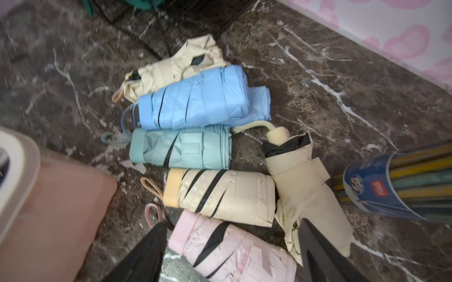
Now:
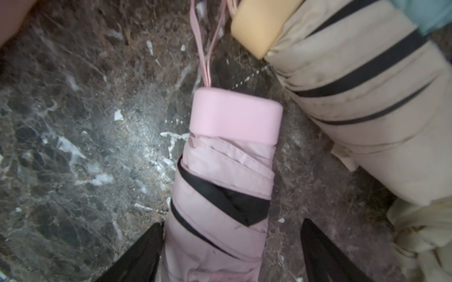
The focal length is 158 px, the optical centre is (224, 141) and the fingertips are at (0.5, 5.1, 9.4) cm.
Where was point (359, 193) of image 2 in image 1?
[265, 233]
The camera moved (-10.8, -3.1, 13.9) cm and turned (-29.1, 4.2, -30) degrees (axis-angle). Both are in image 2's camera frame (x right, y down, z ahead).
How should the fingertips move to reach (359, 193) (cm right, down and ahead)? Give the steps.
In image 1: (265, 233)
Lens distortion: small
Without the rotation = (265, 233) rotated by (29.1, -4.2, 30) degrees = (224, 151)
Disparity in x = 224 - 359 = -135 px
Pixels from centre = 224 - 224 = 0 px
Depth = (focal length × move right - pixels from centre × move ahead) / disparity = (158 × (-10.8) - 0 × 13.9) / (-135) = (-1706.4 - 0) / (-135) = -1706.4 / (-135) = 12.6 cm
Right of the camera ≈ 10.8 cm
Down from the camera ≈ 3.9 cm
Offset = (right, down, depth) - fingertips = (10.8, 3.9, 12.6) - (0.5, 5.1, 9.4) = (10.3, -1.2, 3.2) cm
Would the fingertips close on that exact spot? no
